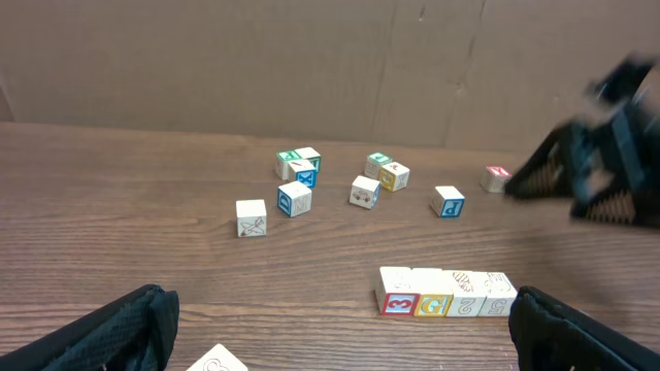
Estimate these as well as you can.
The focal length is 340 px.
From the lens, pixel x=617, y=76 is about 30.2 centimeters away.
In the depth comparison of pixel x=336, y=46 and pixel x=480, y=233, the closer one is pixel x=480, y=233.
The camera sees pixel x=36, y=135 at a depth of 53.0 centimeters.
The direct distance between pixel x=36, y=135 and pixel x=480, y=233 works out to 68.3 centimeters.
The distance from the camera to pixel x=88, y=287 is 29.2 centimeters.
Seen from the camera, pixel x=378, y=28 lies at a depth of 53.8 centimeters.
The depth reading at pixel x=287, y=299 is 30.5 centimeters.
